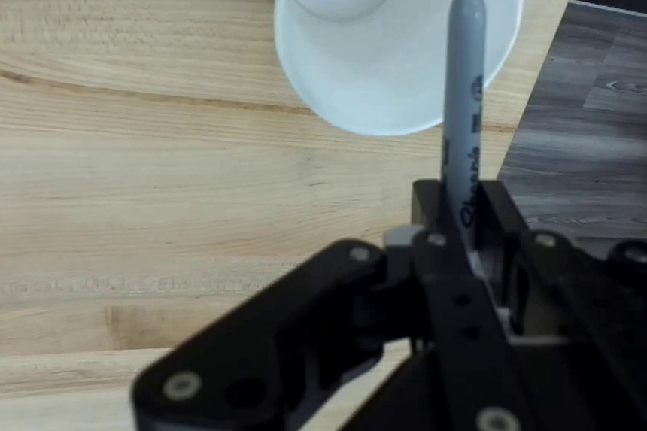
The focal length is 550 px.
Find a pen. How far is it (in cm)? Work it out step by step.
Position in the image: (465, 62)
Edge pixels: (444, 116), (481, 117)
Apparent size = √((481 − 444)² + (117 − 116)²) = 37 px
True size ≈ 1.0 cm
Distance from the camera = focal length × true size ÷ apparent size = 550 × 1.0 ÷ 37 = 14.9 cm
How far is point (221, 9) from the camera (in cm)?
27.8
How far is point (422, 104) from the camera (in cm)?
22.5
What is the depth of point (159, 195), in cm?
32.5
